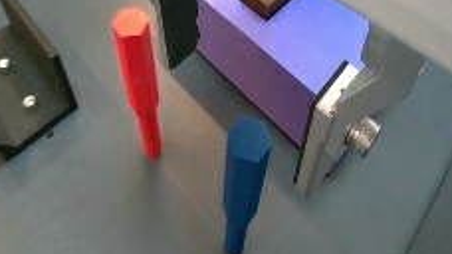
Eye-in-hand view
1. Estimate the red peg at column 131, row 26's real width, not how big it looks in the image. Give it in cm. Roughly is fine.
2 cm.
